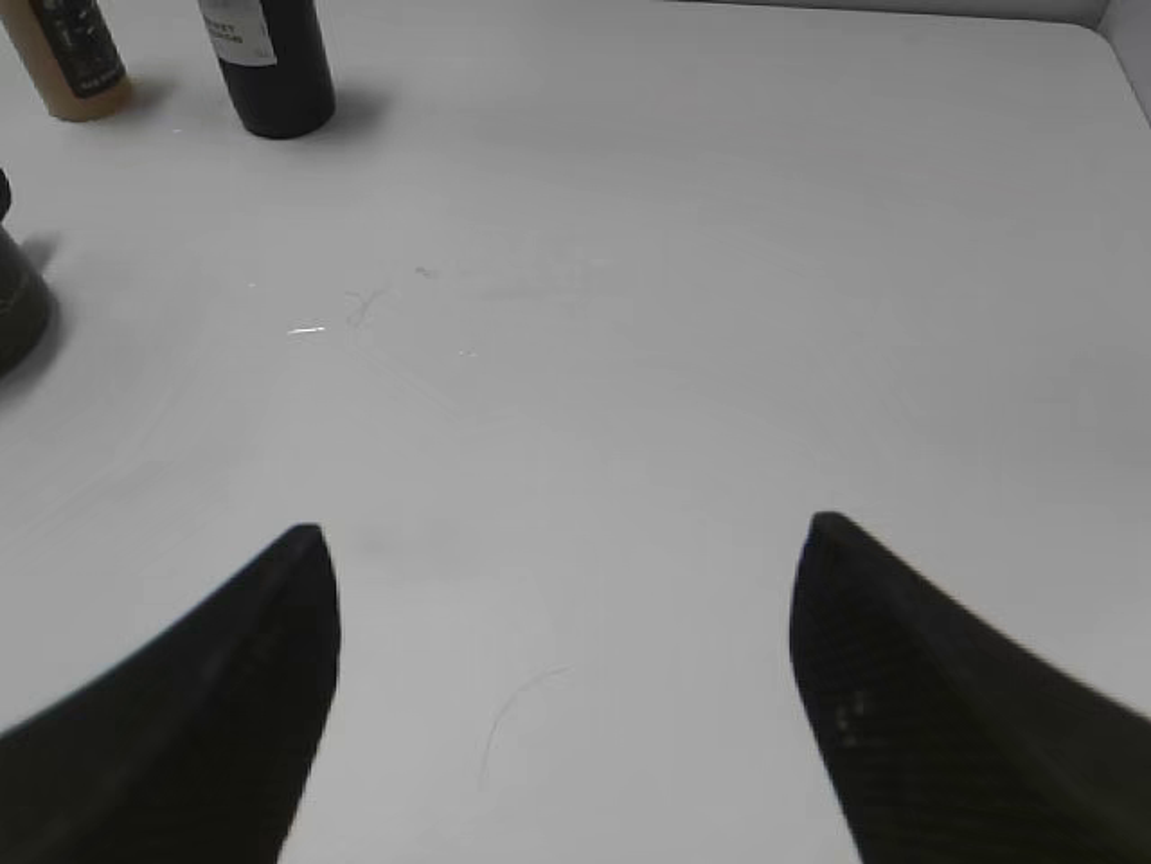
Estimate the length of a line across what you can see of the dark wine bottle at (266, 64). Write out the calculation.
Physical size ≈ 5.8 cm
Edges: (223, 74), (324, 51)
Apparent size = √((324 - 223)² + (74 - 51)²) = 104 px
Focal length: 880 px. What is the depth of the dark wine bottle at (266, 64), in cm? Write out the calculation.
Depth = focal length × physical size / apparent size = 880 × 5.8 / 104 = 49.1 cm
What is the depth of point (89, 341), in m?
0.427
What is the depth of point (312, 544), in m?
0.109
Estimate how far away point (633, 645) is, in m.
0.328
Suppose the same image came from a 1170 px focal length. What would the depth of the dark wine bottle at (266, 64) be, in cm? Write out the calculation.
Depth = focal length × physical size / apparent size = 1170 × 5.8 / 104 = 65.2 cm
